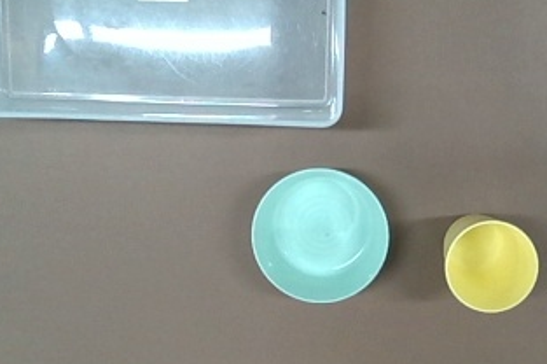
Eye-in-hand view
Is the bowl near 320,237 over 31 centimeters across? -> no
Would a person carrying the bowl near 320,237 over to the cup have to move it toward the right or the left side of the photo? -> right
